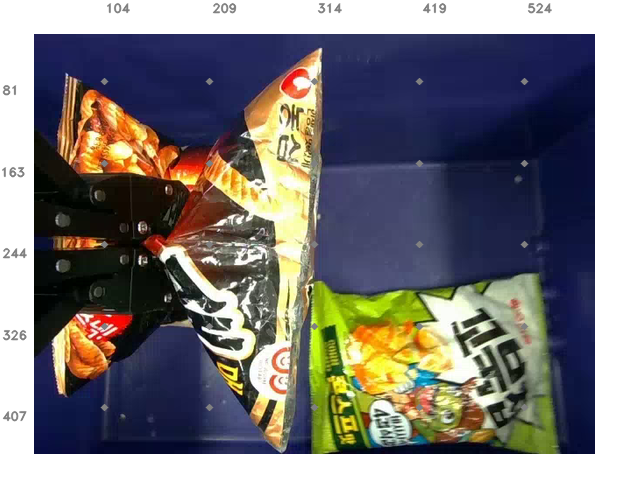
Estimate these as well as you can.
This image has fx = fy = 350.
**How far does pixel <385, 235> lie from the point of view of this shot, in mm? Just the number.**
273

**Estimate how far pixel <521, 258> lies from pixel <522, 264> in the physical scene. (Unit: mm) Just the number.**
5

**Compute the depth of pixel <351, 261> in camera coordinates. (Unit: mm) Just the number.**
271

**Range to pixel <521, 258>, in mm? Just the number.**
265

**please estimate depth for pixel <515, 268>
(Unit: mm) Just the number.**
265

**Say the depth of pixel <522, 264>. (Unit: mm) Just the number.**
265

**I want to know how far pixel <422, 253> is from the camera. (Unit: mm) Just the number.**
270

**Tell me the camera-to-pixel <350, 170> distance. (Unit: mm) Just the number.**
281

